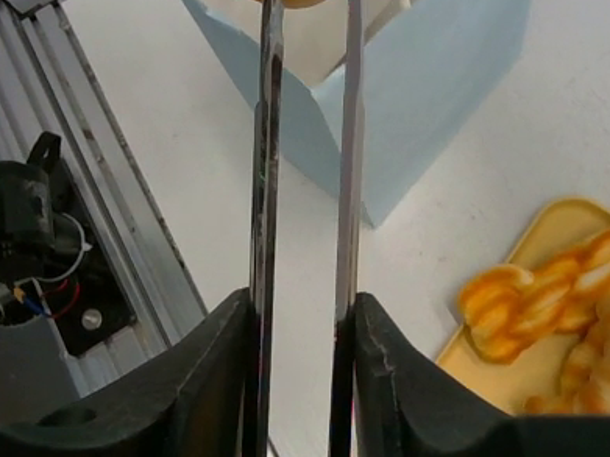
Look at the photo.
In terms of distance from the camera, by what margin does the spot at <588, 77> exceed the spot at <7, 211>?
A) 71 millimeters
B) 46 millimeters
A)
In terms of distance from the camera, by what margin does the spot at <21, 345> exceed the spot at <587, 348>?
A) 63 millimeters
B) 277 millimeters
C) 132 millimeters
C)
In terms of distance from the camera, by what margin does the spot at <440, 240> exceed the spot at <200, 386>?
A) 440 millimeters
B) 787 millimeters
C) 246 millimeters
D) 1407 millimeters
A)
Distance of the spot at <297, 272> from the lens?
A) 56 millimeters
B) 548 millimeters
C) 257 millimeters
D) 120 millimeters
B)
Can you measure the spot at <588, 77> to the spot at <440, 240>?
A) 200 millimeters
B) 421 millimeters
A)
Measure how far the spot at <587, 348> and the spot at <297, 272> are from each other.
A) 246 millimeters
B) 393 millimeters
A)
